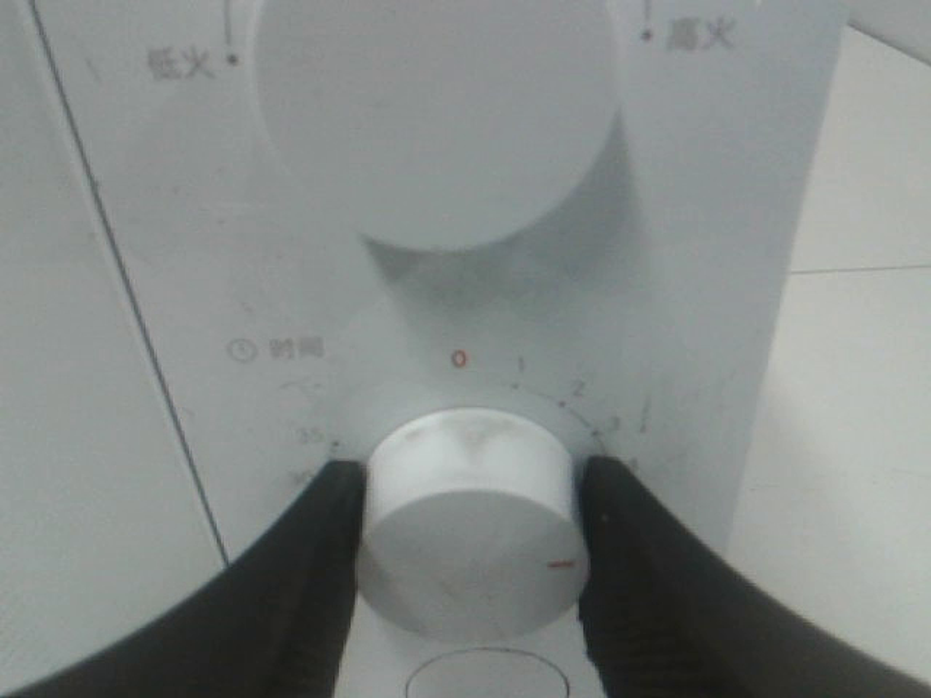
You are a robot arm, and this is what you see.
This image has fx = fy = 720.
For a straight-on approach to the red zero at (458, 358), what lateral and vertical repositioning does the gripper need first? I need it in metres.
Slide 0.00 m left and 0.03 m up.
